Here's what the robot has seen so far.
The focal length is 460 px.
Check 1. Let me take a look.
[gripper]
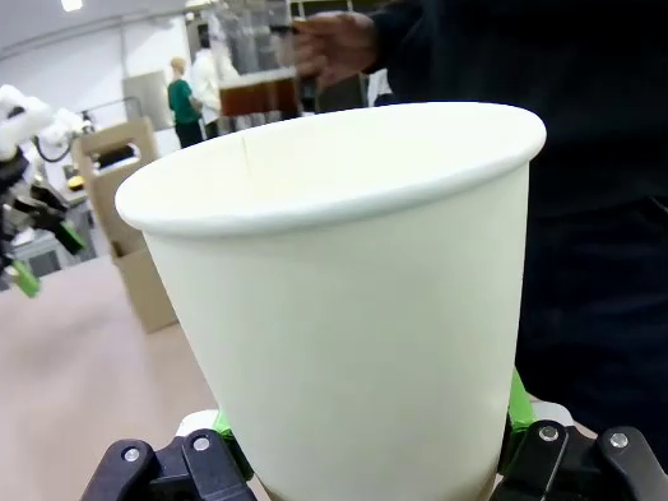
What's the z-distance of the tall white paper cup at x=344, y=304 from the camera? Around 64mm.
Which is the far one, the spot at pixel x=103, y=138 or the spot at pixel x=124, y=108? I'd go with the spot at pixel x=124, y=108.
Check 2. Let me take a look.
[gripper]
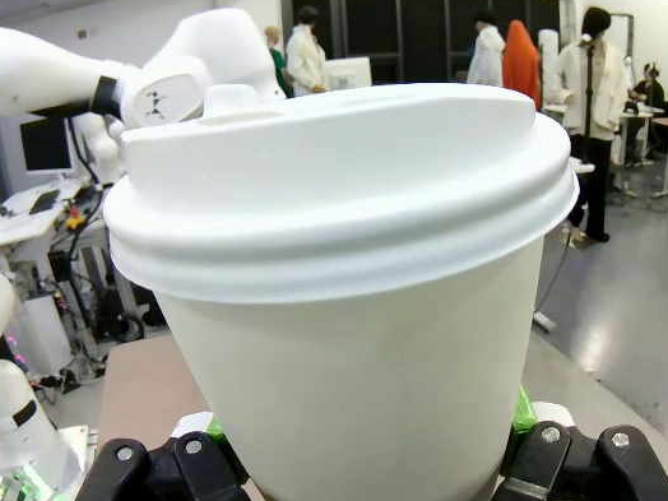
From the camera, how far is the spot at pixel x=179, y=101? The camera is 429mm from the spot at pixel x=179, y=101.
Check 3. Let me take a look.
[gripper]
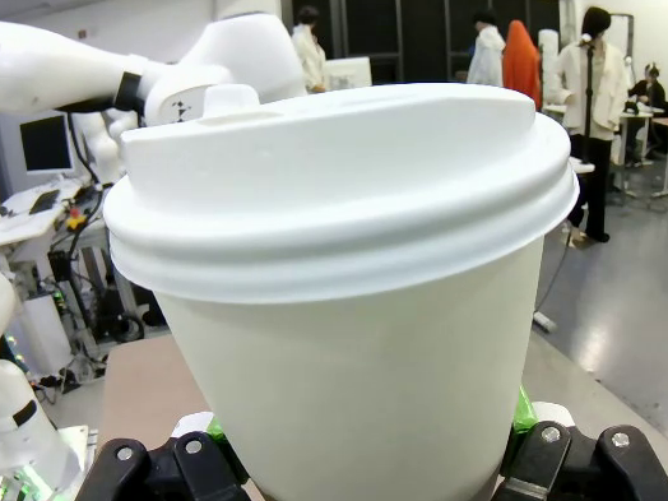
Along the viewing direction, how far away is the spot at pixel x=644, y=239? It's 2899mm away.
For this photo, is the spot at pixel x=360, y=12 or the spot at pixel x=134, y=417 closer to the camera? The spot at pixel x=134, y=417, by the look of it.
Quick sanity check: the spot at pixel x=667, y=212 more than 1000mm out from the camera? yes
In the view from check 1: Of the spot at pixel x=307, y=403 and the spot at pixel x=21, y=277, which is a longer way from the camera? The spot at pixel x=21, y=277, by depth.
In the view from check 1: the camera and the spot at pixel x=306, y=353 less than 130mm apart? yes
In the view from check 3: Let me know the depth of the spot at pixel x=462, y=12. It's roughly 5824mm from the lens.
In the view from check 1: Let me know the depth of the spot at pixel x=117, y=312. The spot at pixel x=117, y=312 sits about 550mm away.
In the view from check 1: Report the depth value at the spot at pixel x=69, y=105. Maybe 5071mm.
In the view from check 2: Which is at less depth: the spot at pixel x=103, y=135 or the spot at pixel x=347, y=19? Going with the spot at pixel x=103, y=135.
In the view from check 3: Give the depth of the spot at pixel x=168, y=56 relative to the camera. 5362mm from the camera.
